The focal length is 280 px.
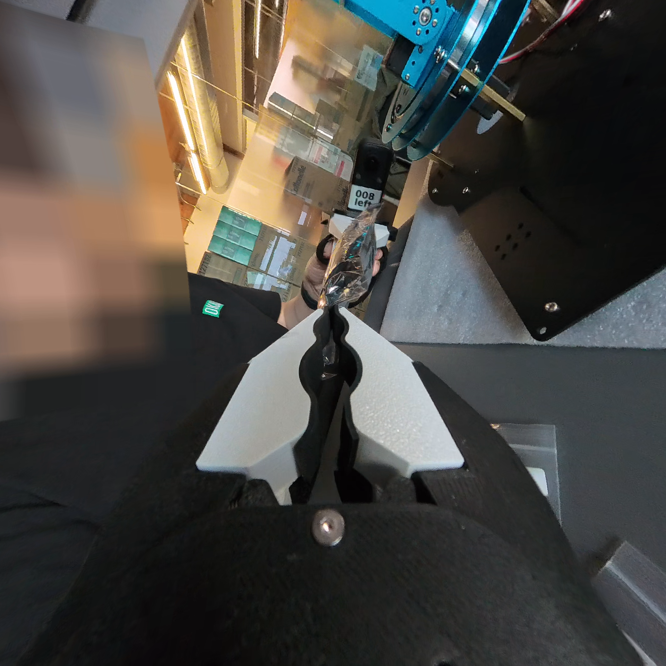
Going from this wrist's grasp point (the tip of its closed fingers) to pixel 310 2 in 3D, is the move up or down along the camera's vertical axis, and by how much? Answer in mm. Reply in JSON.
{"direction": "up", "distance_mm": 2994}

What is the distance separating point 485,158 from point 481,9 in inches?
3.32

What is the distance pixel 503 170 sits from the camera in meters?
0.193

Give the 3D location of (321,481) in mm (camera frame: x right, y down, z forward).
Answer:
(-14, 175, 329)

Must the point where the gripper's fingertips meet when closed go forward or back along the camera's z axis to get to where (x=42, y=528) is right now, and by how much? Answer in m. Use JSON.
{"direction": "forward", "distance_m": 0.097}

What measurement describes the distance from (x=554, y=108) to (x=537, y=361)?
157 mm

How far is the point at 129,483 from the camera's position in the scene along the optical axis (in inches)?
11.24

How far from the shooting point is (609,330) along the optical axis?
0.113 metres

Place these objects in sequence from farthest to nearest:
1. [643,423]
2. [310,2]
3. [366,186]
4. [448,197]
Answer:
[310,2], [366,186], [448,197], [643,423]

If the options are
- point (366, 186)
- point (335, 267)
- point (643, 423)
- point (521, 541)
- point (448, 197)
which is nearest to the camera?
point (521, 541)

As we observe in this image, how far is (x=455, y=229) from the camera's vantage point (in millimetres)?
234

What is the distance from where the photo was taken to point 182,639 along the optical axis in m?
0.039

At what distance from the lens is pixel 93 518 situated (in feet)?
0.883

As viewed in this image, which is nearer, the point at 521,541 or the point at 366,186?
the point at 521,541

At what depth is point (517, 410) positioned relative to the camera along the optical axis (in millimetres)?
140

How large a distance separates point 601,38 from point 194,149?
481.2cm

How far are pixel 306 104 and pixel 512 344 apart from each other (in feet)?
10.318

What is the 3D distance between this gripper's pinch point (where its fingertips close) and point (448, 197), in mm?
179

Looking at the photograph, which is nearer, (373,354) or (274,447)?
(274,447)

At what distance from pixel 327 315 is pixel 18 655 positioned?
0.357 m

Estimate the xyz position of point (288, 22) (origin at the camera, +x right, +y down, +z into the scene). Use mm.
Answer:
(-402, -2779, 2503)

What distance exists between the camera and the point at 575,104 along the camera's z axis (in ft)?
0.510

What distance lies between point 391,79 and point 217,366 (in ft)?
5.763

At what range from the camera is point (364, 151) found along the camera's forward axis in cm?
32.7

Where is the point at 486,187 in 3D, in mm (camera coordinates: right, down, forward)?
(112, -107, 205)

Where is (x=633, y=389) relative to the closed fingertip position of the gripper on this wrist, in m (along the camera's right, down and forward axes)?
(0.112, 0.034, -0.051)

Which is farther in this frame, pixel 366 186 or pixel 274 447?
pixel 366 186
